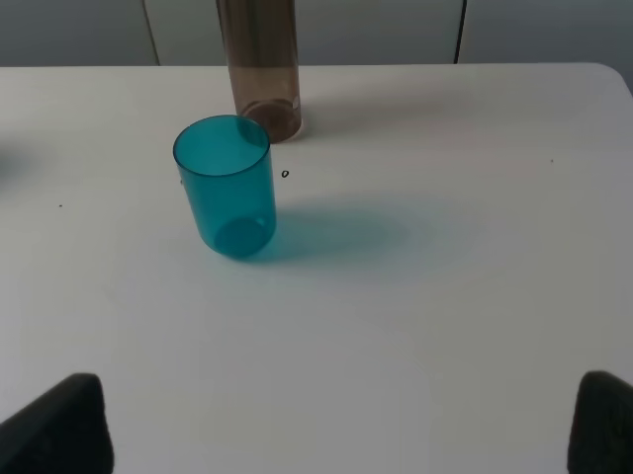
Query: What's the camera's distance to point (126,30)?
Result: 30.1 in
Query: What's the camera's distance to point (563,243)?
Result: 19.3 in
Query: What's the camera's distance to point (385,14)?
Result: 29.1 in
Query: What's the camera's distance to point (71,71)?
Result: 26.0 in
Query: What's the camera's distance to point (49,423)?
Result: 3.9 in
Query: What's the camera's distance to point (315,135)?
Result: 23.2 in
